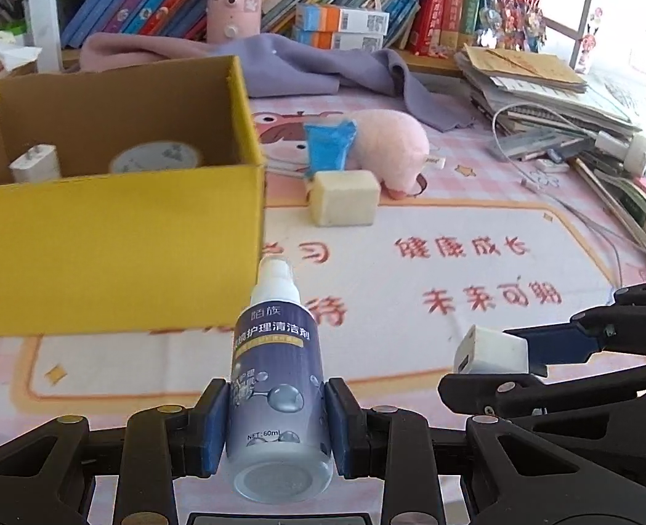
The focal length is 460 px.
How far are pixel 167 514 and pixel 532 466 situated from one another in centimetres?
6.8

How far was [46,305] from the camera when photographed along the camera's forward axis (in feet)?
0.804

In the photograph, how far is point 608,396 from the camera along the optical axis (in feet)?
0.389

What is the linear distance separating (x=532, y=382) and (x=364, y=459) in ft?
0.284

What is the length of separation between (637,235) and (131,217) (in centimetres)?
52.7

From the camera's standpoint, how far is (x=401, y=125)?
1.352 feet

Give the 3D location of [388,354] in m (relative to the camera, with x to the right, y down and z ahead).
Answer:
(0.043, 0.059, 0.294)

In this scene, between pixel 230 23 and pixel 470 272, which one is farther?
pixel 230 23

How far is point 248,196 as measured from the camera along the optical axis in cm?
23.1

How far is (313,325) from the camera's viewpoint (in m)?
0.166

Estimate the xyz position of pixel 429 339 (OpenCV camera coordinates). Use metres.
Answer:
(0.074, 0.053, 0.308)

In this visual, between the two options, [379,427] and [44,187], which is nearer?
[379,427]

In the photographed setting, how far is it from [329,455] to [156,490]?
0.209 feet

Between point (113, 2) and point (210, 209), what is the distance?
630 millimetres

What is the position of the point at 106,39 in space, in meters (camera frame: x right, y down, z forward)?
(-0.301, -0.323, 0.548)

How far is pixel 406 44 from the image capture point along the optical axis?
78.0 centimetres

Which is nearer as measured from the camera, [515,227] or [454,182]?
[515,227]

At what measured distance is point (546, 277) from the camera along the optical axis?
0.382 m

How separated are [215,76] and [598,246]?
1.394 feet

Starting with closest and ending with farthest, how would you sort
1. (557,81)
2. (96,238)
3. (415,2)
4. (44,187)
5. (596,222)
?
(44,187) < (96,238) < (596,222) < (557,81) < (415,2)

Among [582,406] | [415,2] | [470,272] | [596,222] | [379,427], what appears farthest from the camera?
[415,2]

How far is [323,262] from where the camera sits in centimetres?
35.5

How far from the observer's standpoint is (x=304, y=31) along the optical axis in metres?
0.658
